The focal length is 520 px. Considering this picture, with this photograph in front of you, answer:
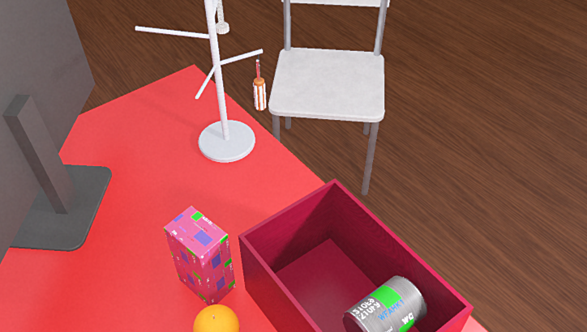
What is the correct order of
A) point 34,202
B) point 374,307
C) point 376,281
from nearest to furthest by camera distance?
point 374,307, point 376,281, point 34,202

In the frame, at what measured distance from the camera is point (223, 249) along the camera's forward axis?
0.845 metres

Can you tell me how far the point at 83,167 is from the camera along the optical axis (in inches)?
44.78

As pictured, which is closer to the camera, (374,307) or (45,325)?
(374,307)

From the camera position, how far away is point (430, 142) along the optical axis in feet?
8.176

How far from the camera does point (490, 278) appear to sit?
2.002 m

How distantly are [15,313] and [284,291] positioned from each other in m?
0.511

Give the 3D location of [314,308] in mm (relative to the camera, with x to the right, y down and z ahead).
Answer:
(36, 250, 921)

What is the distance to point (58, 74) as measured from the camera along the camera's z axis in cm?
103.0

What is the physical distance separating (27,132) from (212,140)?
0.411m

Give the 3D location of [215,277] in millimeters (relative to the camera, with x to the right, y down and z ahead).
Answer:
(-131, 187, 871)

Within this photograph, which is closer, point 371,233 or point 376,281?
point 371,233

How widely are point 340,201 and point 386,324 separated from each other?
23.6 centimetres

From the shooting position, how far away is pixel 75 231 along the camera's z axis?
1.021m

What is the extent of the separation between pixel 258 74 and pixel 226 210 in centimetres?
28.4

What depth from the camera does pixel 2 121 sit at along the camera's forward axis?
852 mm

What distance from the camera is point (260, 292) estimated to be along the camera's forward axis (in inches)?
34.16
